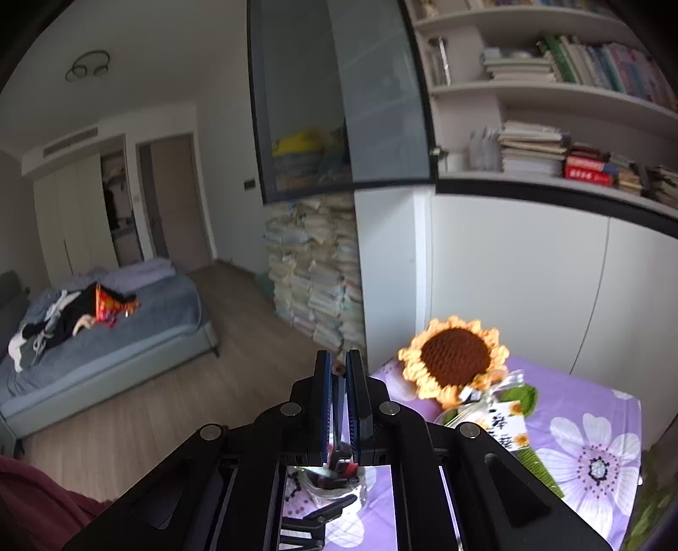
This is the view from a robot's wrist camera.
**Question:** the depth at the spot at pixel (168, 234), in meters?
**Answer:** 3.079

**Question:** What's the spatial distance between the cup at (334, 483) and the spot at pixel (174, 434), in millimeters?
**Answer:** 1090

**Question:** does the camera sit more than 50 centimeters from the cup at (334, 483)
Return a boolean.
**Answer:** false

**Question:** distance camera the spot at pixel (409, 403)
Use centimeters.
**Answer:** 40.5

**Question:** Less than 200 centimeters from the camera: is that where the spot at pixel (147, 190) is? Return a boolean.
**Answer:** false

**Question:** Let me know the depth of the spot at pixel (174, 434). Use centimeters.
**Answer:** 87.7

